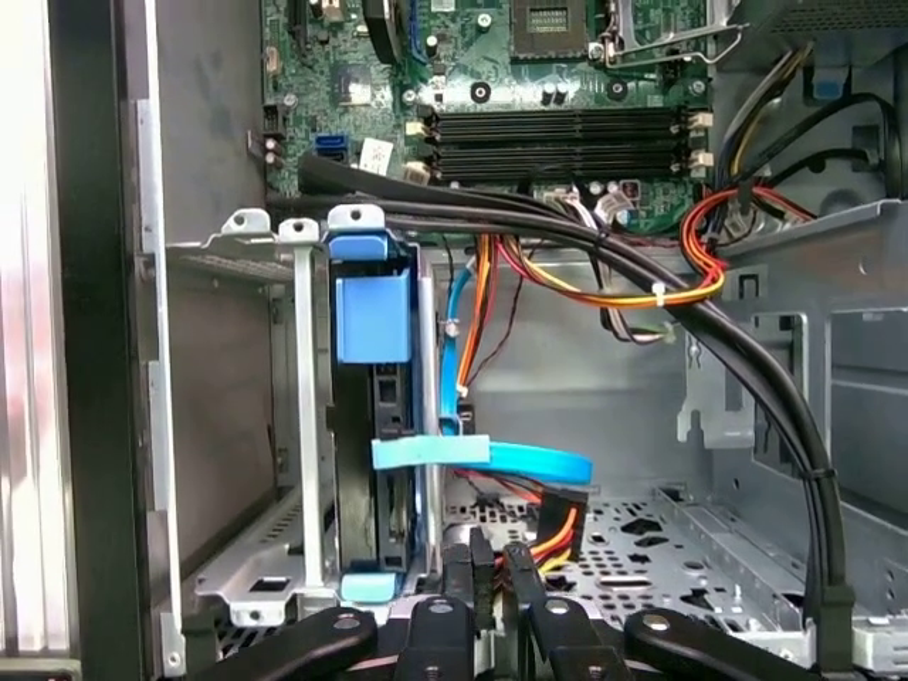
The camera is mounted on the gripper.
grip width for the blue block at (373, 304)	0.022 meters
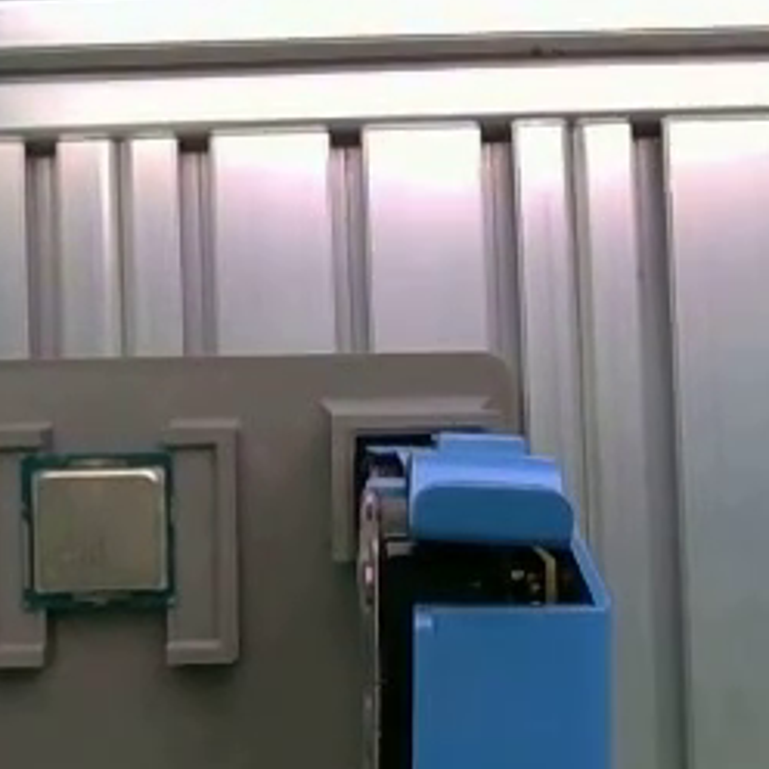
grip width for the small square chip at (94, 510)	0.034 meters
